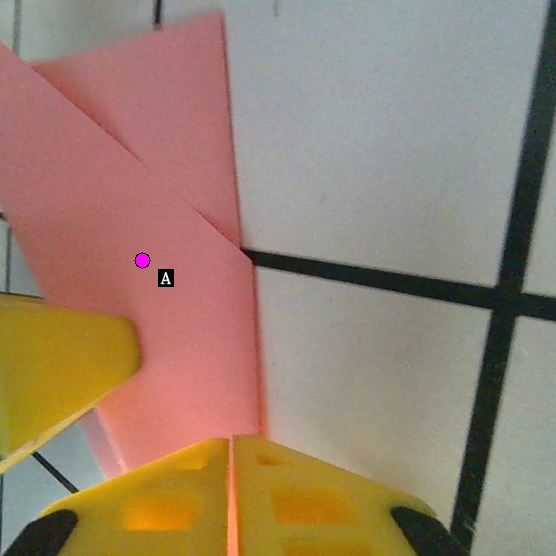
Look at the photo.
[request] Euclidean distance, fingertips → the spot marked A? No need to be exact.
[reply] About 6 centimetres
